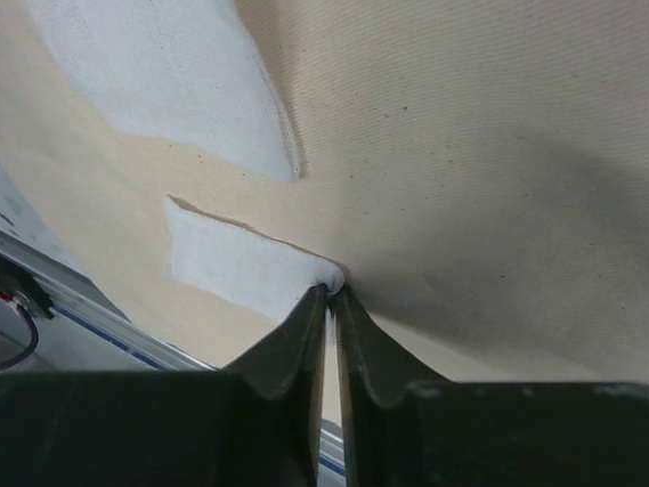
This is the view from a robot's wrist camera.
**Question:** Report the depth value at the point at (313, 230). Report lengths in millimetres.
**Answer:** 128 millimetres.

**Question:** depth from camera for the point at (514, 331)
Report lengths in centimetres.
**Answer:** 11.6 centimetres.

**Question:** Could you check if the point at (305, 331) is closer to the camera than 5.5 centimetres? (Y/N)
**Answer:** N.

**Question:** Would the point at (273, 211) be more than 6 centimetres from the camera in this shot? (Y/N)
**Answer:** Y.

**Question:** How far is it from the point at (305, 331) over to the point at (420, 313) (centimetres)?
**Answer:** 4.3 centimetres.

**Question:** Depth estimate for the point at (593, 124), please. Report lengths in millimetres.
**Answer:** 70 millimetres.

